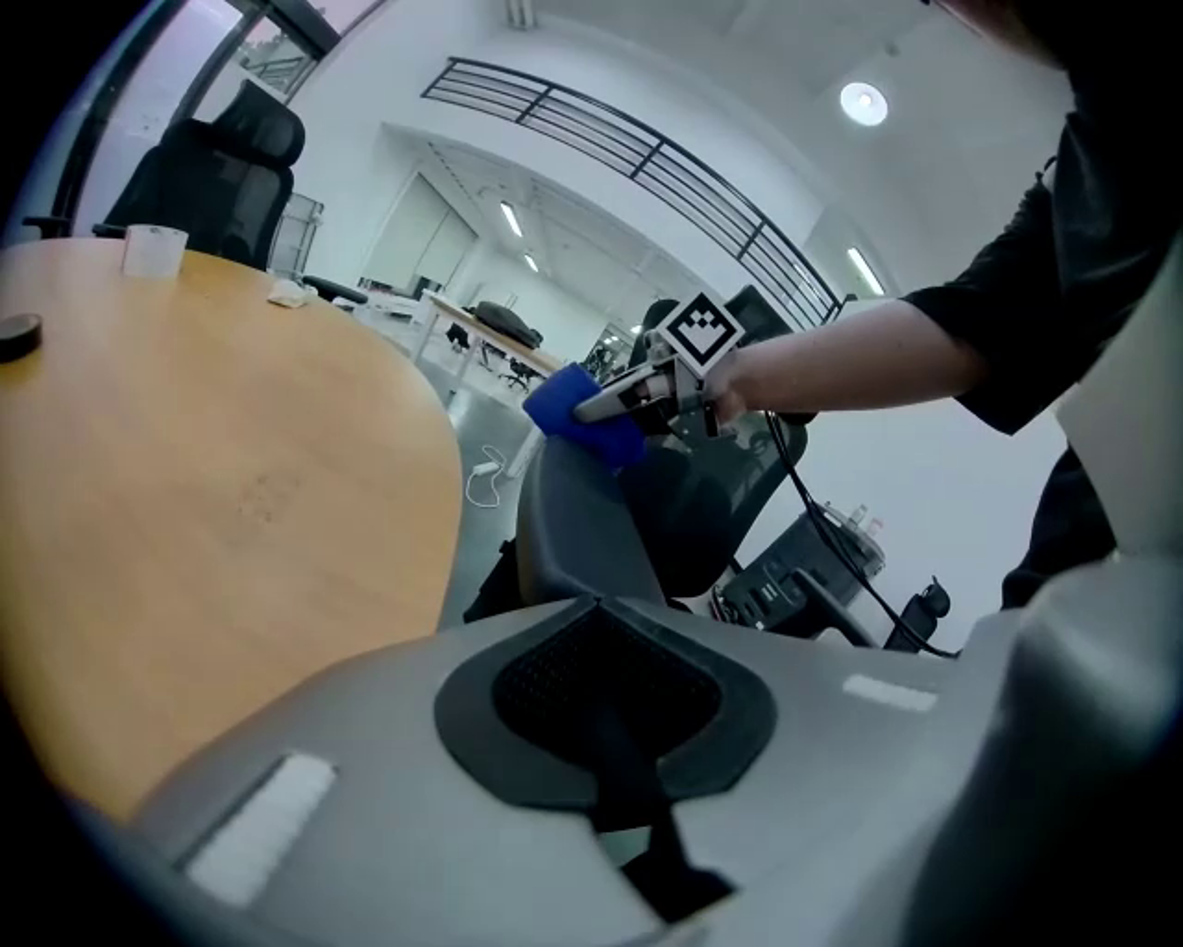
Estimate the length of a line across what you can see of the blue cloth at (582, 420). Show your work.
Actual size ~ 13.5 cm
Edges: (545, 381), (625, 465)
Size in pixels = sqrt((625 - 545)**2 + (465 - 381)**2) = 116 px
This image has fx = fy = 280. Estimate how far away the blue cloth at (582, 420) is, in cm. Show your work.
Distance from the camera = focal length * actual size / size in pixels = 280 * 13.5 / 116 = 32.6 cm
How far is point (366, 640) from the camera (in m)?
0.096
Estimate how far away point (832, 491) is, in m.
2.092
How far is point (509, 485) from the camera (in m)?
1.741
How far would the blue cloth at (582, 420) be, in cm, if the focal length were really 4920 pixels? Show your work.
Distance from the camera = focal length * actual size / size in pixels = 4920 * 13.5 / 116 = 572.6 cm
